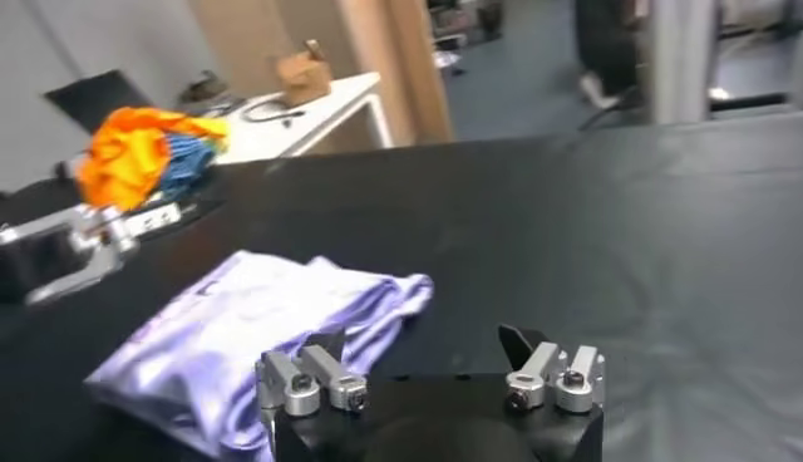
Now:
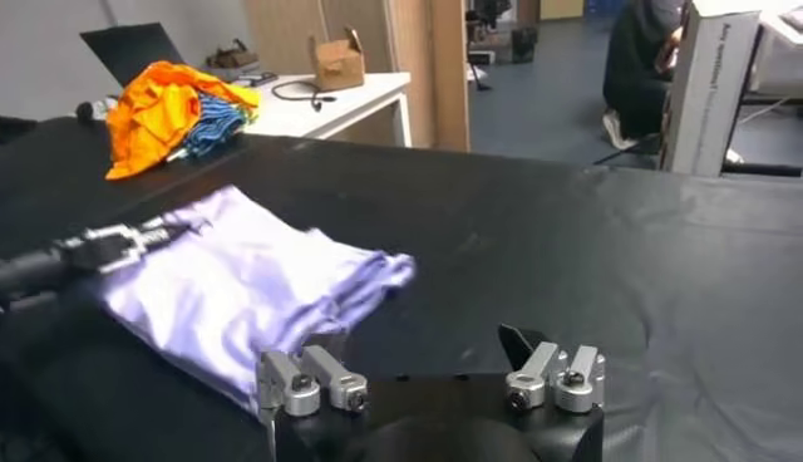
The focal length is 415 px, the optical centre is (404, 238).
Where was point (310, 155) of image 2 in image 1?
[286, 174]
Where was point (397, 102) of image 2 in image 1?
[367, 104]
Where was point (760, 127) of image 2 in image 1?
[742, 59]
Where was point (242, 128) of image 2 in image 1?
[215, 160]
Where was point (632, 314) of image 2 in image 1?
[626, 287]
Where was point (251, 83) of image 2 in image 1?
[221, 112]
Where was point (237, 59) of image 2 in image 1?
[209, 90]
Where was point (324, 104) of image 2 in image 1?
[294, 120]
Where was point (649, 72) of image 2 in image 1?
[617, 24]
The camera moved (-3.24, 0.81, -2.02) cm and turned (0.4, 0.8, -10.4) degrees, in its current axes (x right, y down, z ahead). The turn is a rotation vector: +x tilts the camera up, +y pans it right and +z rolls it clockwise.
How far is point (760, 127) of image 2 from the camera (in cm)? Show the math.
Match in image 1: (742, 59)
Lens distortion: small
With the camera's turn undone = (742, 59) rotated by (-0.4, -0.8, 10.4) degrees = (758, 127)
Parallax in x = 758 − 760 = -2 px, too small to triangulate
Depth ≈ 243.5 cm
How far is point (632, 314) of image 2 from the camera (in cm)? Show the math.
Match in image 1: (626, 287)
Lens distortion: small
With the camera's turn undone = (626, 287) rotated by (-0.4, -0.8, 10.4) degrees = (606, 328)
Parallax in x = 606 − 632 = -26 px
Pixels from centre = 606 − 404 = 202 px
Depth = (focal length × move right − pixels from centre × move ahead) ÷ parallax = (415 × (-3.24) − 202 × (-2.02)) ÷ (-26) = (-1344.6 − (-408.04)) ÷ (-26) = -936.56 ÷ (-26) = 36.0 cm
